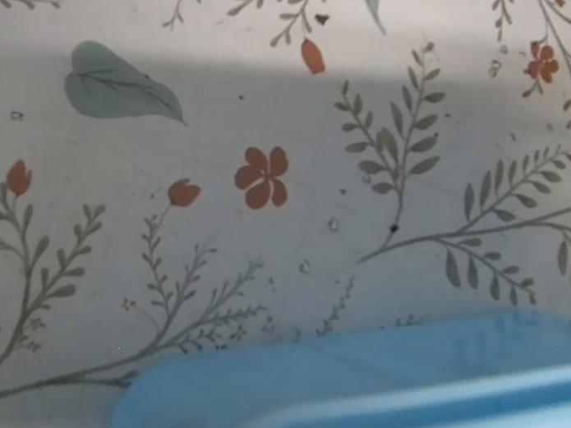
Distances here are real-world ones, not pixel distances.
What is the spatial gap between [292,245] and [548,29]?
4.64 inches

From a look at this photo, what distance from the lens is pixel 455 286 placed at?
0.182 m

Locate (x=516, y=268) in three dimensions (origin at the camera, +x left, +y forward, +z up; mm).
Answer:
(-67, 193, -14)

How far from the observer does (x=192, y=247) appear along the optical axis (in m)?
0.144

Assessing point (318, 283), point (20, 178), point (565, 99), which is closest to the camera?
point (20, 178)

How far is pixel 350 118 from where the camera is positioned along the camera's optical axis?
0.549 ft

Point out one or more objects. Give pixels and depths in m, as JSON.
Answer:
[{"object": "box", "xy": [478, 382], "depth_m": 0.094}]

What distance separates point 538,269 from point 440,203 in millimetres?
40

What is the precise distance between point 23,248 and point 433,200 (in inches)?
4.70

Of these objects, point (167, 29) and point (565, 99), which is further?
point (565, 99)

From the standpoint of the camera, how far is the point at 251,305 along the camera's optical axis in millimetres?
151

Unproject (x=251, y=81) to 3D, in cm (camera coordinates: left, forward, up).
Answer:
(1.0, 15.3, 3.5)

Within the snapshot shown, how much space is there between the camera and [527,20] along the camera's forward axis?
20.1 cm

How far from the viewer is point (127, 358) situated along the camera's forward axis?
0.135 meters

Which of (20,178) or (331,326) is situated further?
(331,326)

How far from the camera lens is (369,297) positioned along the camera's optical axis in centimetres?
16.8

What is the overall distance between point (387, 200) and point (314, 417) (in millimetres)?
100

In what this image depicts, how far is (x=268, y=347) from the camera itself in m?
0.153
